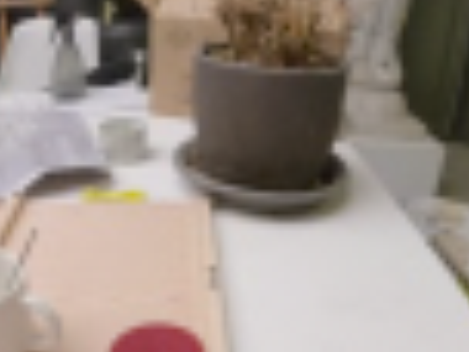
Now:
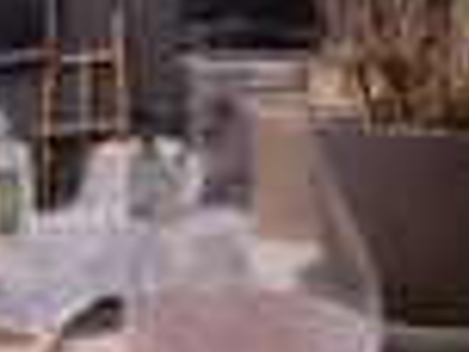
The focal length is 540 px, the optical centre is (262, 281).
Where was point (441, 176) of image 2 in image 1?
[269, 96]
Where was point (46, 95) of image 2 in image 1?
out of view
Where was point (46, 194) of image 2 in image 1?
out of view
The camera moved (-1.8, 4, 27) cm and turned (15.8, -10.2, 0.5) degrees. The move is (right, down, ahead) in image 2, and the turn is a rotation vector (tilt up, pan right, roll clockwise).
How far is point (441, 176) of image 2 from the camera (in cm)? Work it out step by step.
Match in image 1: (269, 96)
Lens distortion: too large to triangulate
Estimated depth ≈ 42.5 cm
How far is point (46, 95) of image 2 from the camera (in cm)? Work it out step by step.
Match in image 1: out of view, so can't triangulate
Estimated depth ≈ 231.0 cm
